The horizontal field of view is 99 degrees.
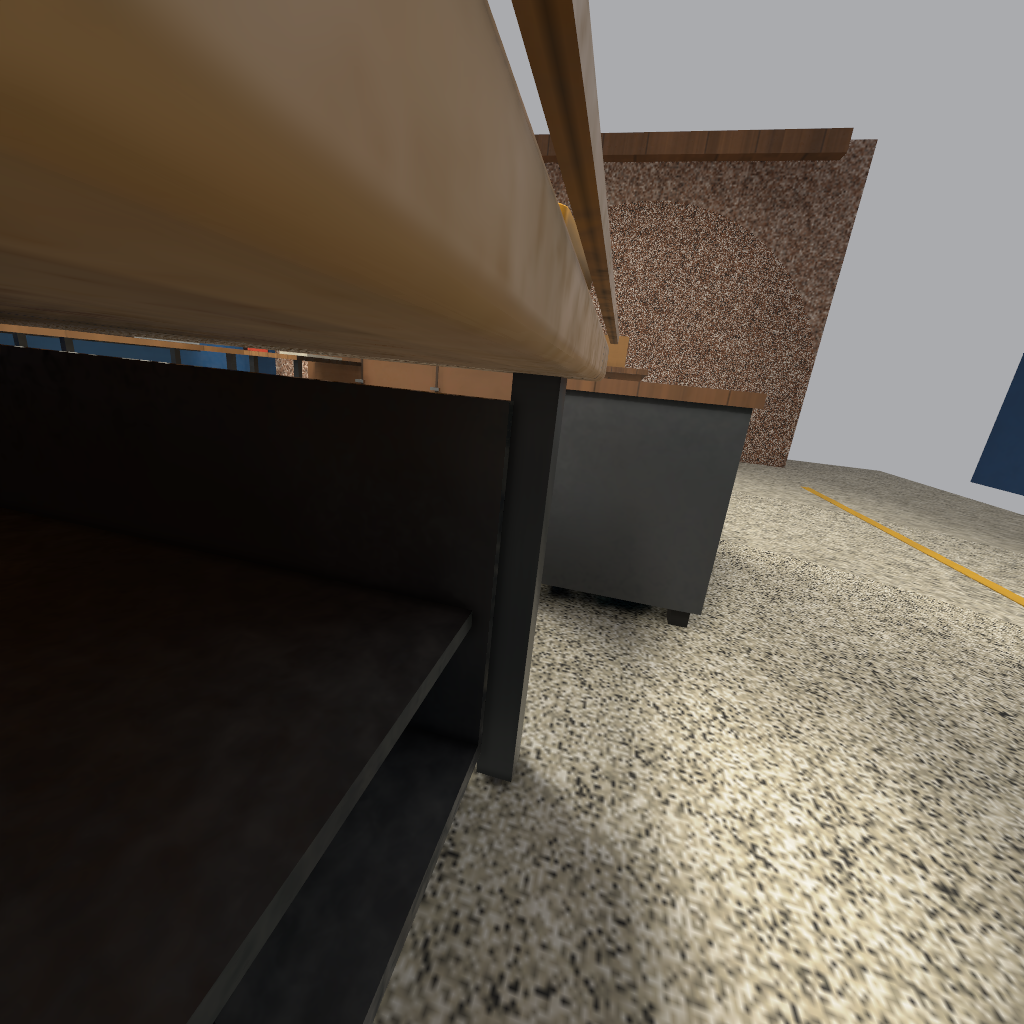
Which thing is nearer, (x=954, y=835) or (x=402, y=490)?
(x=402, y=490)

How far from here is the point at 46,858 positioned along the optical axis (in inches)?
12.52

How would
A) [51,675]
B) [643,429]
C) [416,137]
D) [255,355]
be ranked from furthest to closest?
[255,355] > [643,429] > [51,675] > [416,137]

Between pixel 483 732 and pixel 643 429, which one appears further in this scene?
pixel 643 429

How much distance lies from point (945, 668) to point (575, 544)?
1.215 m

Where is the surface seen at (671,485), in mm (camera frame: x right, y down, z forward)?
(474, -79, 1282)

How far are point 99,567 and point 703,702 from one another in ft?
4.250

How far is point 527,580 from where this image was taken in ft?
2.305

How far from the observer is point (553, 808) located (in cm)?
77.9

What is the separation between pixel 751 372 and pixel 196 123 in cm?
632.0

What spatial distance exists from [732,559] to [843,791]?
1.341m

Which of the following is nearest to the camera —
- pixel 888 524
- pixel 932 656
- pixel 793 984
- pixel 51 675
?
pixel 51 675

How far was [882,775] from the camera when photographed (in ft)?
3.029

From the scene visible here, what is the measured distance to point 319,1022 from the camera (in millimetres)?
437

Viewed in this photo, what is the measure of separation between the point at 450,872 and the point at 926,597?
2271 millimetres

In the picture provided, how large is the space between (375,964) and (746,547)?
2323 mm

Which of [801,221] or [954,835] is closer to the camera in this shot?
[954,835]

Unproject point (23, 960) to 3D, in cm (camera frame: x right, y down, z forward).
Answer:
(-30.0, 27.6, 26.5)

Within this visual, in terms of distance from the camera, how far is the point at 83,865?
316mm

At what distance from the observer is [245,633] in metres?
0.597

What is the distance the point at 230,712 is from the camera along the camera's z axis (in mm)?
463

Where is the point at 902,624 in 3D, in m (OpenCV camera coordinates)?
(1.460, 0.421, 1.614)

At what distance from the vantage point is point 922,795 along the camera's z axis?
2.899 feet
